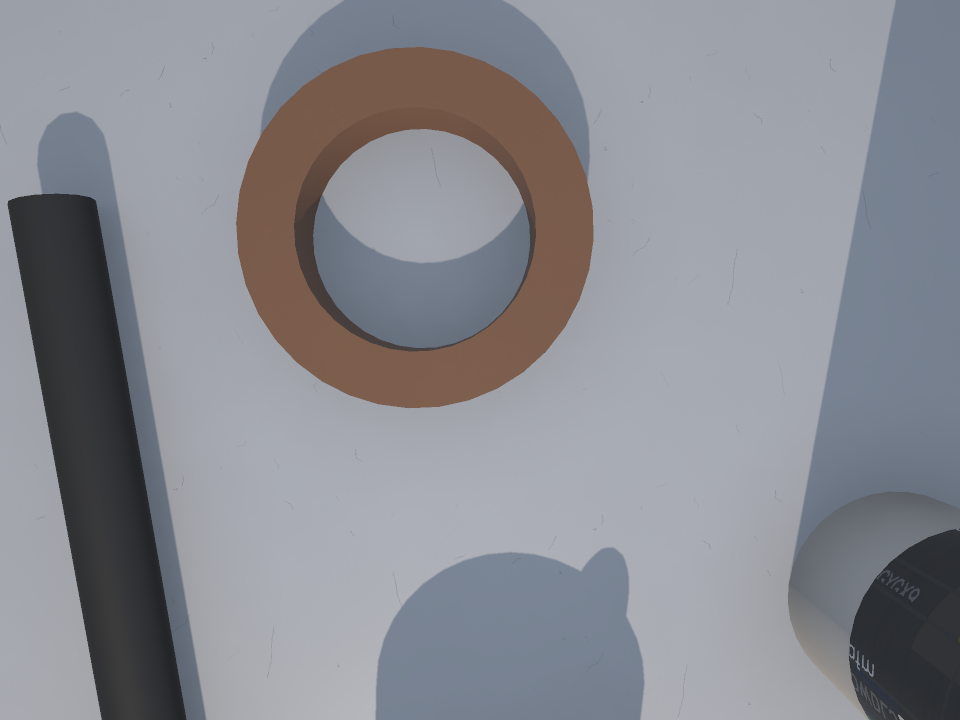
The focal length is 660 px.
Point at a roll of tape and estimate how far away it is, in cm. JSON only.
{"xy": [366, 116], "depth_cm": 20.6}
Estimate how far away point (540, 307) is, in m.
0.209
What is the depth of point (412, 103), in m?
0.205
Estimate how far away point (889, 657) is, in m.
0.182
